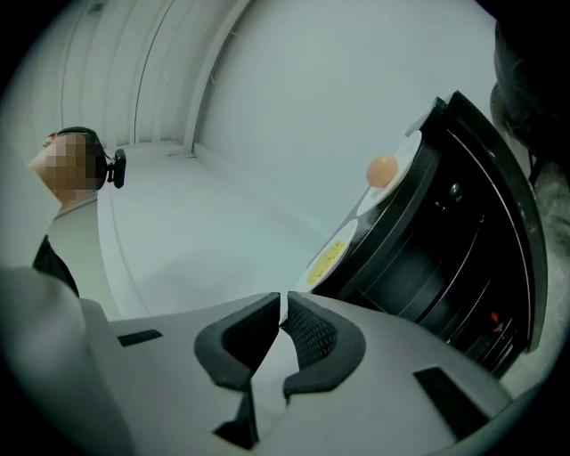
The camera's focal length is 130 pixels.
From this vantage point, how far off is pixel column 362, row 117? That's 51.6 centimeters.
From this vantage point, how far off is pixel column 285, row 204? That's 88.1 centimeters.
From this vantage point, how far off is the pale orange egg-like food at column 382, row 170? That's 15.8 centimeters.
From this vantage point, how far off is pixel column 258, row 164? That's 88.3 centimeters.
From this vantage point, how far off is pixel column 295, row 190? That's 82.1 centimeters.
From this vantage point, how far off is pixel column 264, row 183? That's 90.4 centimeters.
